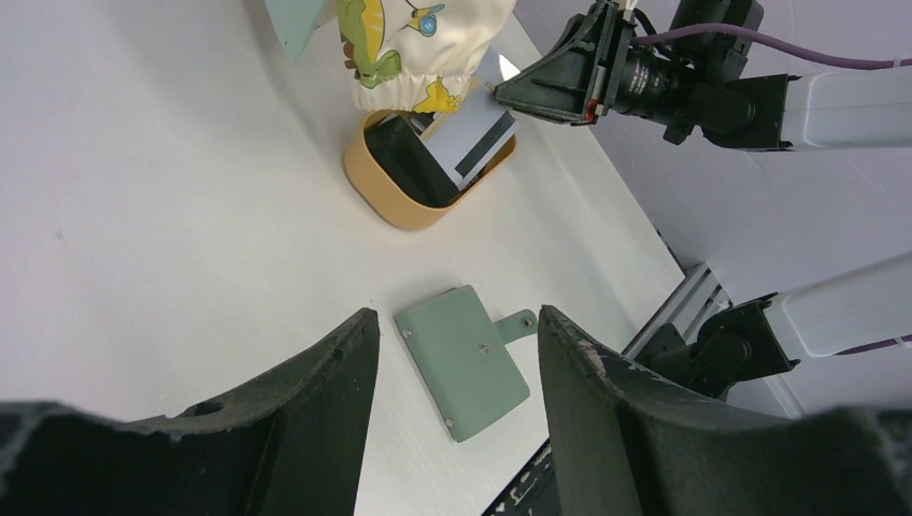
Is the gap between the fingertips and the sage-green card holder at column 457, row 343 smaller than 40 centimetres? yes
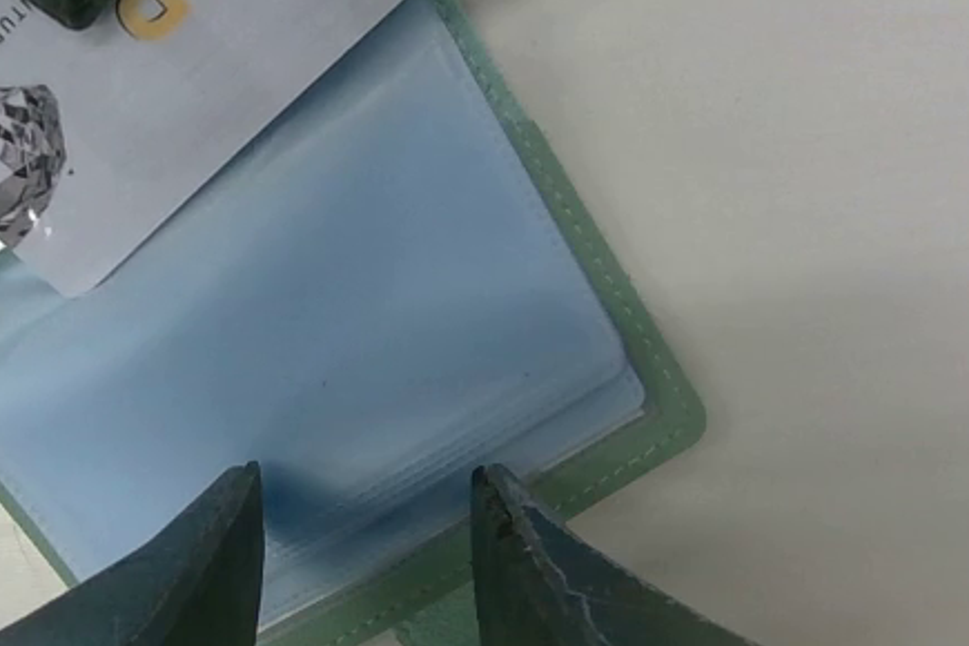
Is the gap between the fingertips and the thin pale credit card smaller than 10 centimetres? yes
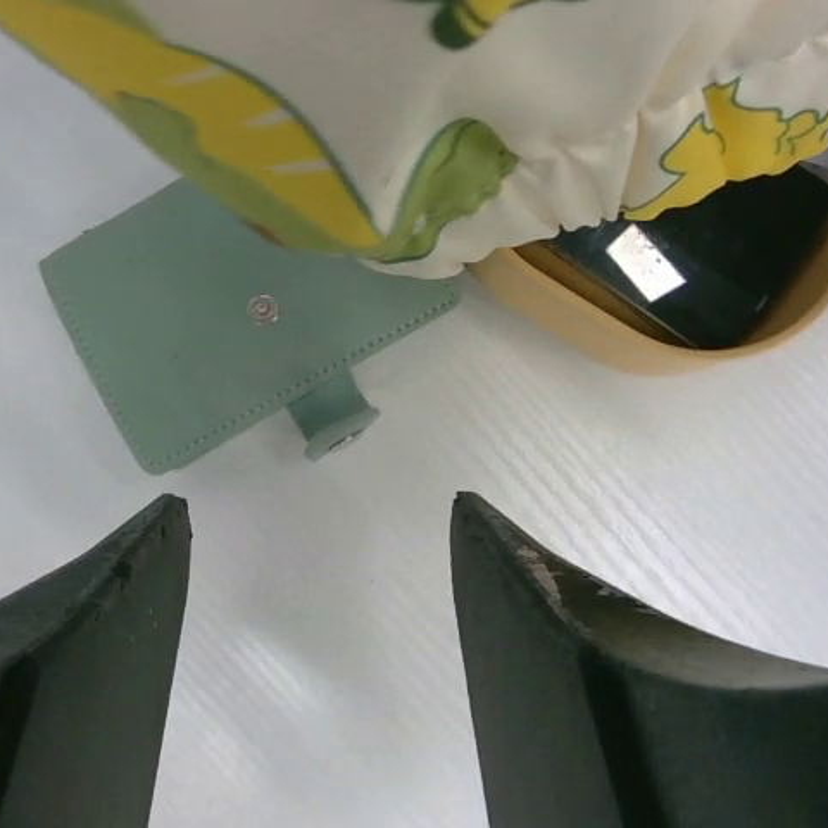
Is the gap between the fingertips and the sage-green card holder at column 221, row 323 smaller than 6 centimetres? no
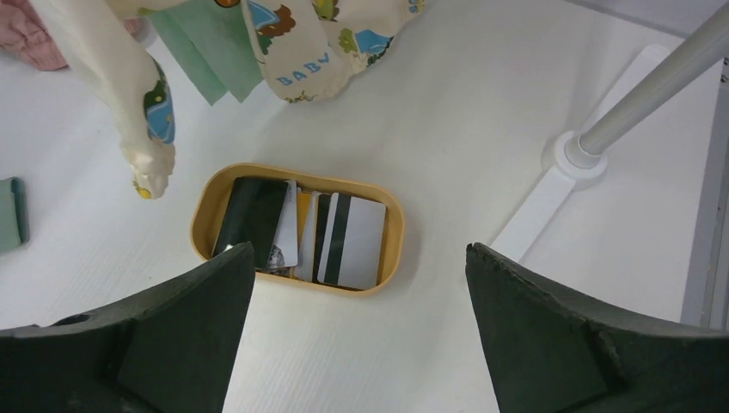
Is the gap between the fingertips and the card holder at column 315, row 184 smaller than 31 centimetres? yes
